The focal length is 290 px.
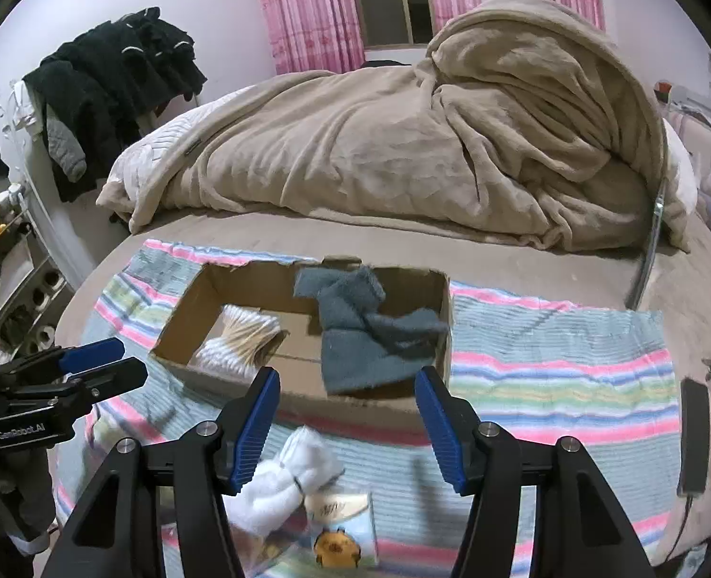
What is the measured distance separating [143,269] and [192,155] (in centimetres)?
28.6

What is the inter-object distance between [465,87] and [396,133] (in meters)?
0.15

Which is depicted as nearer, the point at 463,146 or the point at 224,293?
the point at 224,293

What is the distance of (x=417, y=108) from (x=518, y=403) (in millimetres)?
436

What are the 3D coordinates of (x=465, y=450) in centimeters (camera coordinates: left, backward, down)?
(-3.1, -6.9, 4.5)

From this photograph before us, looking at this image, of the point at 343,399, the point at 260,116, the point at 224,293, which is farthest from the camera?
the point at 260,116

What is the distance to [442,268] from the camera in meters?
0.38

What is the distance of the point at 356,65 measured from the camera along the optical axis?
207.4cm

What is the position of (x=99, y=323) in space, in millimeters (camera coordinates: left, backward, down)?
(393, -321, 51)

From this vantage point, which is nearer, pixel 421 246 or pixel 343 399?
pixel 343 399

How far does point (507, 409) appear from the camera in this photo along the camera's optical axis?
7.82 inches

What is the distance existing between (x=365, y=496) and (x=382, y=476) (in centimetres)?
2.8

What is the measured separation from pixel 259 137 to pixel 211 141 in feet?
0.47

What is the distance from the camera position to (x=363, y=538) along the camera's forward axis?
0.14 metres

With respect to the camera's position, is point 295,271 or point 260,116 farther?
point 260,116

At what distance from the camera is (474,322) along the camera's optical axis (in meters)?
0.28

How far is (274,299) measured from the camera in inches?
12.02

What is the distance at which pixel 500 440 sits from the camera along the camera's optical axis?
68mm

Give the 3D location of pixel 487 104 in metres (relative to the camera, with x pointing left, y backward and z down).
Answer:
(-0.195, -0.338, -0.271)

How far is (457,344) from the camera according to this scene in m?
0.27

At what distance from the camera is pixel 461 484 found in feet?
0.20

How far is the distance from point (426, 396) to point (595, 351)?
272 millimetres

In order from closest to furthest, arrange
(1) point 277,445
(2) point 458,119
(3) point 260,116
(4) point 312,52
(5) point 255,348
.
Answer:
(1) point 277,445 → (5) point 255,348 → (2) point 458,119 → (3) point 260,116 → (4) point 312,52
